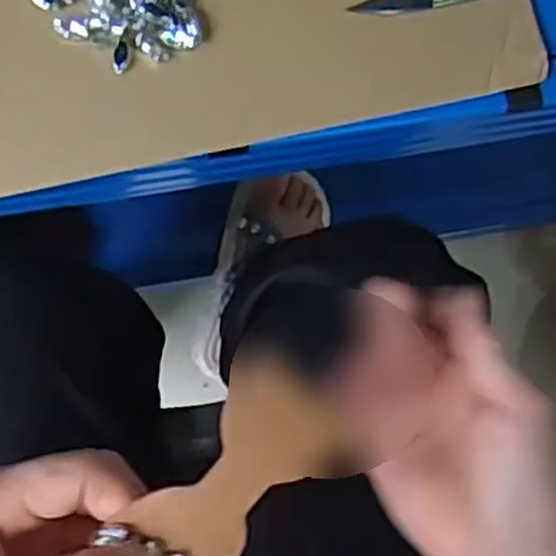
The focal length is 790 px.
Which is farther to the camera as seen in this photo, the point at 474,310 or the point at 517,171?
the point at 517,171

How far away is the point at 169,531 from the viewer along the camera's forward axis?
0.26 metres

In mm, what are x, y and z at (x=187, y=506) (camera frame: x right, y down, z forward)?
(-30, 75, 258)

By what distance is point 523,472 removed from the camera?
11.63 inches

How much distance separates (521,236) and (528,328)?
119 millimetres

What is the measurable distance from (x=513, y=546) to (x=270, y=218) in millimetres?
532

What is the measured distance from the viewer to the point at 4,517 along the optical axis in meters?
0.25

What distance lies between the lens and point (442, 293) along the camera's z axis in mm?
330

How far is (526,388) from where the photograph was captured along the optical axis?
307 mm

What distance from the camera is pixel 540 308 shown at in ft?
3.29

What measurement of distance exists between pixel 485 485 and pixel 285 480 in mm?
86

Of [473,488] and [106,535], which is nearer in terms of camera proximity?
[106,535]

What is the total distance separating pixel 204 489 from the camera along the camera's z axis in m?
0.26

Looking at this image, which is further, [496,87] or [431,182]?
[431,182]

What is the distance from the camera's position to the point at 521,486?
0.29 metres

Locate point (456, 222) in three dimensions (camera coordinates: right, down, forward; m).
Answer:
(0.200, -0.062, 0.898)

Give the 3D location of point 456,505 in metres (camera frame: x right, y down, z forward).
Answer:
(0.069, 0.087, 0.303)

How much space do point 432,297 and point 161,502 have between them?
0.464 feet

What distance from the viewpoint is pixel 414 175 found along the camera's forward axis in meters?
0.83

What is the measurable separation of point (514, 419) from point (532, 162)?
65.6cm

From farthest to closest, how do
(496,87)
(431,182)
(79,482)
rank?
(431,182), (496,87), (79,482)

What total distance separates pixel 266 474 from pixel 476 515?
0.299 feet

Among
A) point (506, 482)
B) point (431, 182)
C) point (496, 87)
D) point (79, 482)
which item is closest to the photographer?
point (79, 482)
